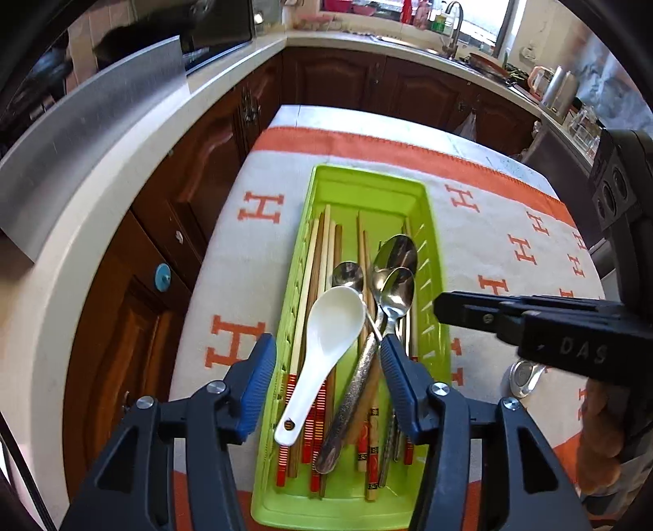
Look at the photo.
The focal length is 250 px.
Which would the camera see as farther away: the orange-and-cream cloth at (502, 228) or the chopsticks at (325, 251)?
The orange-and-cream cloth
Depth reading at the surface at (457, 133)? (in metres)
0.81 meters
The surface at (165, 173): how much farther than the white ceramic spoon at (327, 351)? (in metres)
0.07 meters
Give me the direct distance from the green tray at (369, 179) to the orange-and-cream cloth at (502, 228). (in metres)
0.21 meters
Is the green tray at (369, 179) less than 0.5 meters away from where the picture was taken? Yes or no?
Yes
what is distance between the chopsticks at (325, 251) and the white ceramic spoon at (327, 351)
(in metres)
0.09 meters
